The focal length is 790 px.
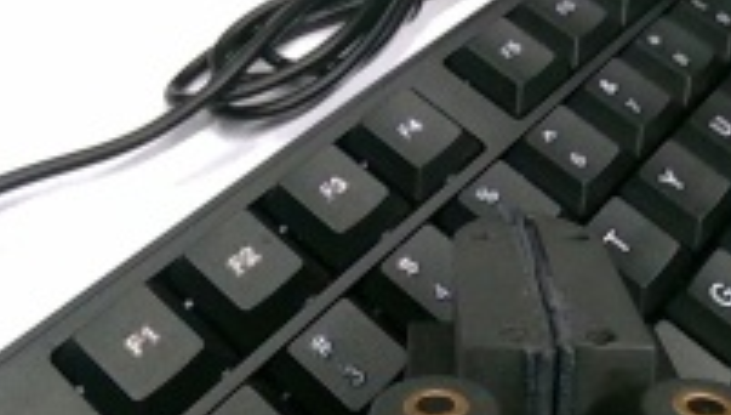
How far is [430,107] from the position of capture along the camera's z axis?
142 millimetres

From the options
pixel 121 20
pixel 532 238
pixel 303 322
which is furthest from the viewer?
pixel 121 20

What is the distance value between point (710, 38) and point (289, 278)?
0.105m

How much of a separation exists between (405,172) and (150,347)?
50 millimetres

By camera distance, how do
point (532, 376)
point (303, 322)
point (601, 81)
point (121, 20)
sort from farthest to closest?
point (121, 20)
point (601, 81)
point (303, 322)
point (532, 376)

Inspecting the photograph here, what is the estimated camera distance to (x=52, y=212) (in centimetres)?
15.2

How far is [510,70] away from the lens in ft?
0.487

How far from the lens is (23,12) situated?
181mm

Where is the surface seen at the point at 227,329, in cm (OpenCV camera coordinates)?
(-2.0, 1.8, 11.8)

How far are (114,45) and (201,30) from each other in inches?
0.73

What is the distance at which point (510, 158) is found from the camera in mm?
142

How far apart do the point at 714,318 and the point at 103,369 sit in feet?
0.304

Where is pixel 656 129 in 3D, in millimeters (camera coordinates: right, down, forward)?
(56, -15, 148)

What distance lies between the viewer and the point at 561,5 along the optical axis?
0.528 ft

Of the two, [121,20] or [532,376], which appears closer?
[532,376]

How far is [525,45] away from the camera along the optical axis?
0.501 ft

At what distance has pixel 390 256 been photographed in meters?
0.124

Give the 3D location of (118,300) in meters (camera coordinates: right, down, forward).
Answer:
(-0.035, 0.013, 0.117)

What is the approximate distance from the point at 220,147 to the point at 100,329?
0.186ft

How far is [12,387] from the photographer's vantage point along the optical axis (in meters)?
0.112

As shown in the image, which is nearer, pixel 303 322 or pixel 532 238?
pixel 532 238
